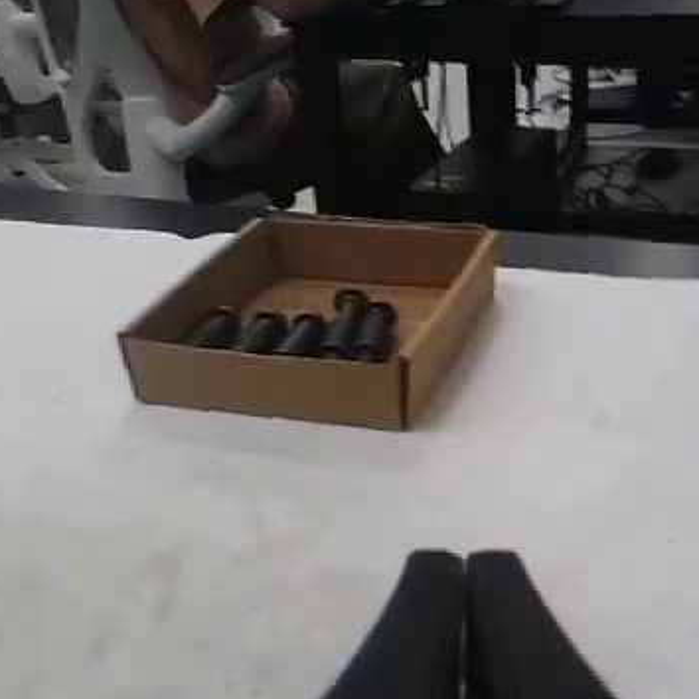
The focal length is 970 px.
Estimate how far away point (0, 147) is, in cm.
311.1
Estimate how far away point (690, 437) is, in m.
0.440
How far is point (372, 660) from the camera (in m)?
0.090
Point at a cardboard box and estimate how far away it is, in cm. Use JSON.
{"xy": [289, 263], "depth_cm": 61.2}
